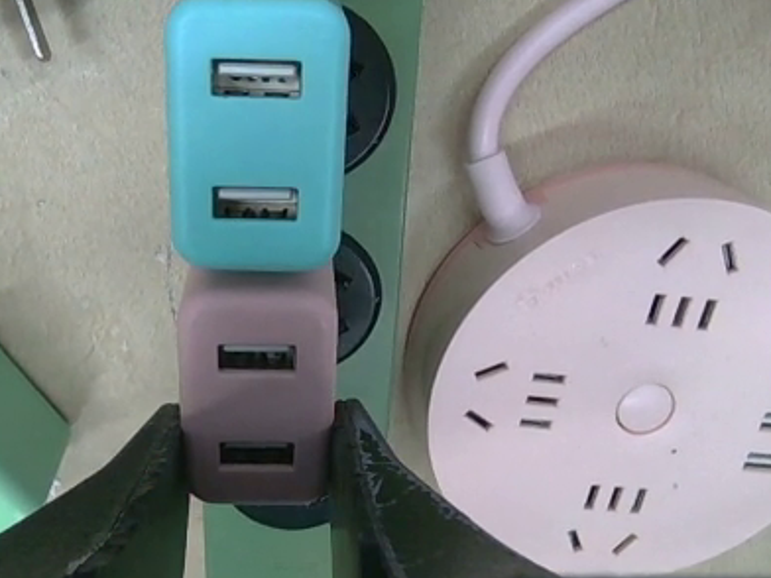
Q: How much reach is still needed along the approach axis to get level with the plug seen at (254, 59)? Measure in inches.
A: 0.4in.
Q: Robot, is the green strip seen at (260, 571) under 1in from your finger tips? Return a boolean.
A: False
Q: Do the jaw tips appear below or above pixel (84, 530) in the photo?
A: Above.
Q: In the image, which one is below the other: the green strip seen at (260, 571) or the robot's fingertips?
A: The green strip seen at (260, 571).
